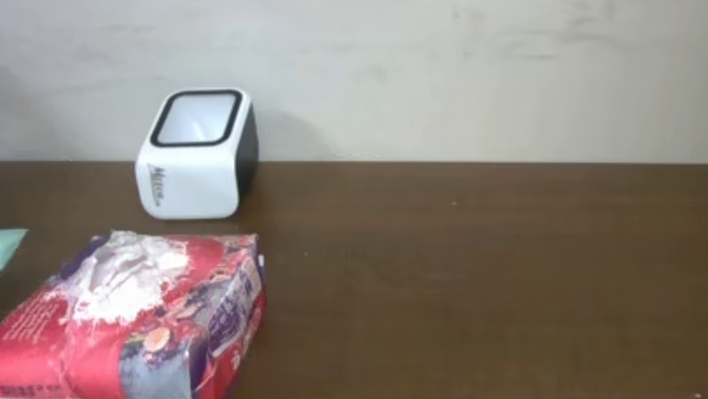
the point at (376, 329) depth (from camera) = 15.0 inches.
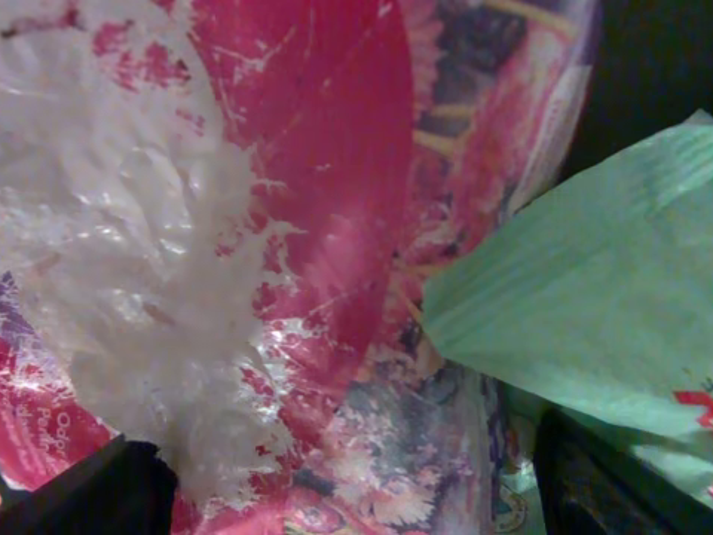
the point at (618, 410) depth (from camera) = 2.7 inches.
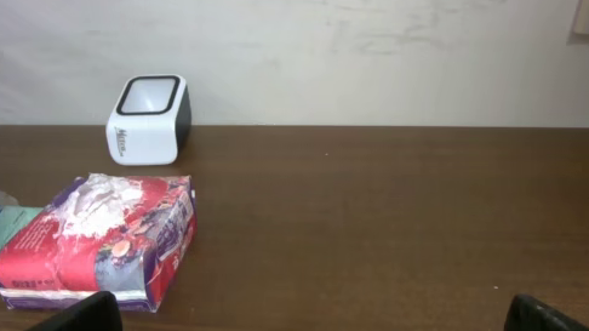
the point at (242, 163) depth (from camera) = 20.8 inches.
